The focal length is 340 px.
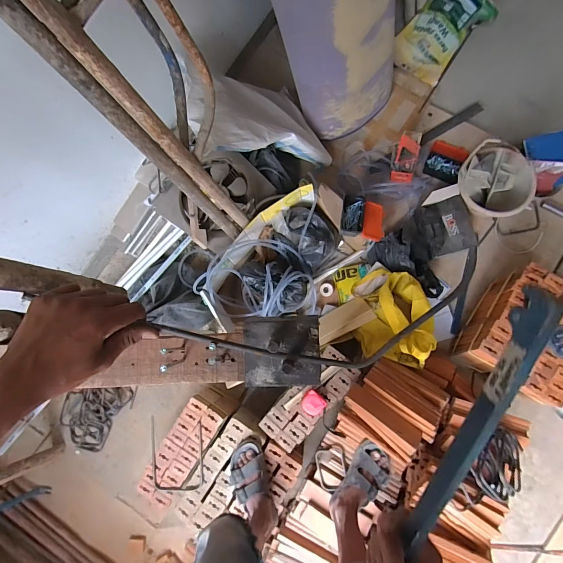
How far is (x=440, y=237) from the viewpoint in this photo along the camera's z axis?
4.183 ft

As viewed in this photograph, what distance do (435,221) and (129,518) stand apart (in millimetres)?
1628

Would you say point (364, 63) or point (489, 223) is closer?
point (364, 63)

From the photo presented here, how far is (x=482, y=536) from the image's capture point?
913mm

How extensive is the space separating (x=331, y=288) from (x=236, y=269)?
0.380 meters

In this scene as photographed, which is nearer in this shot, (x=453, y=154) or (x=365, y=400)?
(x=365, y=400)

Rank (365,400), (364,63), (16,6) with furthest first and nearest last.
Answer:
1. (364,63)
2. (365,400)
3. (16,6)

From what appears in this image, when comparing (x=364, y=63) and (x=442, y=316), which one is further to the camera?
(x=442, y=316)

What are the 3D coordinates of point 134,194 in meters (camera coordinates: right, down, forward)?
(-0.581, -0.343, 1.345)

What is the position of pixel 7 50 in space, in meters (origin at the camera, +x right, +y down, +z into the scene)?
(-0.620, -0.524, 0.771)

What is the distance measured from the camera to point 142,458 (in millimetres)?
1337

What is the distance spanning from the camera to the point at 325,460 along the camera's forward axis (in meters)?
1.105

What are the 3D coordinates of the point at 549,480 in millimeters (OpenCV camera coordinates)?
(939, 698, 1194)

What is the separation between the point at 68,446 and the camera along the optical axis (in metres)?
1.341

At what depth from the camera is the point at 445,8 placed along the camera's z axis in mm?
1347

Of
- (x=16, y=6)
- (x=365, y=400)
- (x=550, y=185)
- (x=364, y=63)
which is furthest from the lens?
(x=550, y=185)

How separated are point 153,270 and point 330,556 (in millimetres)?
1153

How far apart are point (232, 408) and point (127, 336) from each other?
0.979 metres

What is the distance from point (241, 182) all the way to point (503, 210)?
3.291 feet

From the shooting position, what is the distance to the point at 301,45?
1.079 m

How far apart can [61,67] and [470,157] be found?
3.865 ft

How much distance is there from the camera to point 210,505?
1.068 meters

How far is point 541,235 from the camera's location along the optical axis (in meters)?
1.310
